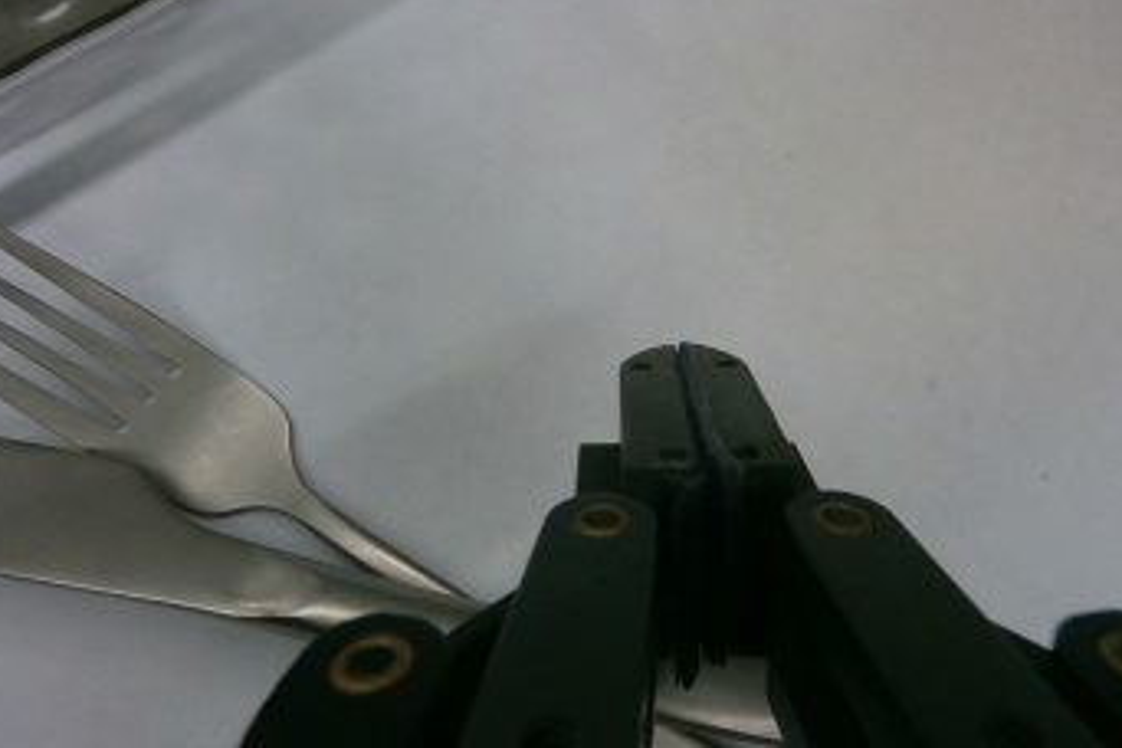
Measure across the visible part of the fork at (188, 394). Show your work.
Real size ≈ 2.1 cm
Endpoints: (145, 467), (213, 355)
Size in pixels = √((213 - 145)² + (467 - 355)²) = 131 px
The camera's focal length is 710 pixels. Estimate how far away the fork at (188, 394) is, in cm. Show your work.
Distance = focal length · real size / size in pixels = 710 · 2.1 / 131 = 11.4 cm
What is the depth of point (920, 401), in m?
0.143
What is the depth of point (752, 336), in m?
0.141
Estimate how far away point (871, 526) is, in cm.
6.7
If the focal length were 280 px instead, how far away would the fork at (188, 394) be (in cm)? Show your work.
Distance = focal length · real size / size in pixels = 280 · 2.1 / 131 = 4.5 cm
